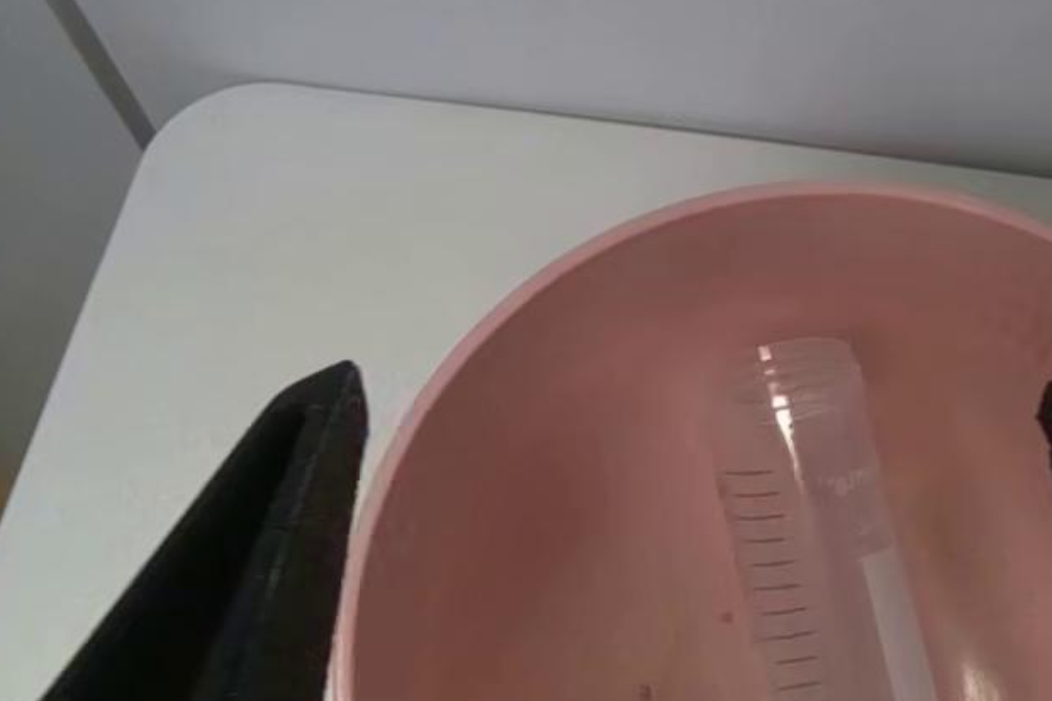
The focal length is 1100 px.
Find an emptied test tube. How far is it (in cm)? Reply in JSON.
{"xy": [830, 611], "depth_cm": 21.2}
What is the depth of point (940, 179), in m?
0.272
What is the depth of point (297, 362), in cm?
25.4
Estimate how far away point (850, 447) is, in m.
0.211
